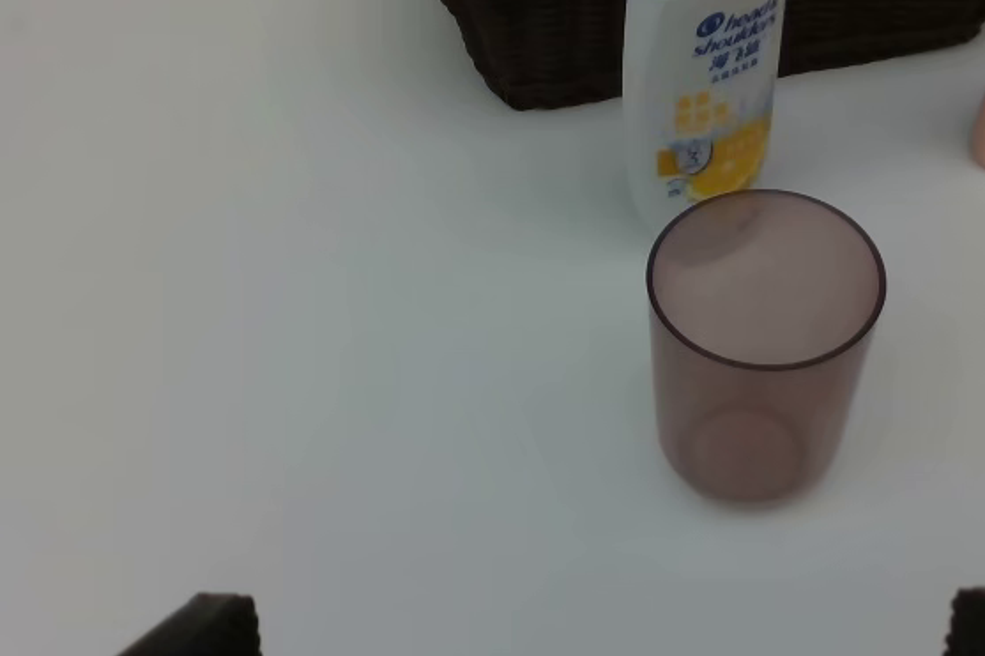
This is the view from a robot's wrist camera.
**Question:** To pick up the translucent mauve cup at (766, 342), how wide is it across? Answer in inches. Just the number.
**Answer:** 2.7

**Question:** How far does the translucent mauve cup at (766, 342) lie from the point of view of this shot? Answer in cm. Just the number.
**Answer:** 36.7

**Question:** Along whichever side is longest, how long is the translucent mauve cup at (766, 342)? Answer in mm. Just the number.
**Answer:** 110

